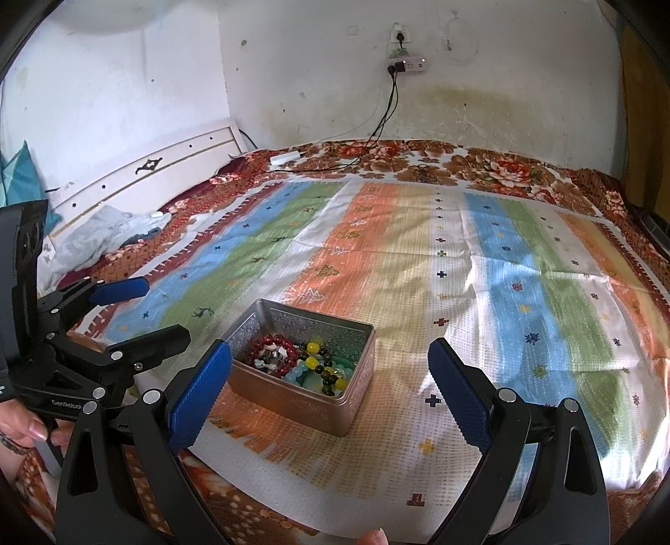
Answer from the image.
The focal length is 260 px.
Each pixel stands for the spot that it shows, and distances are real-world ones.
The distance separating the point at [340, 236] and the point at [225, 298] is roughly twenty-six centimetres.
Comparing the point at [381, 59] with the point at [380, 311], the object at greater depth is the point at [381, 59].
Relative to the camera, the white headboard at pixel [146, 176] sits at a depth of eighty centimetres.
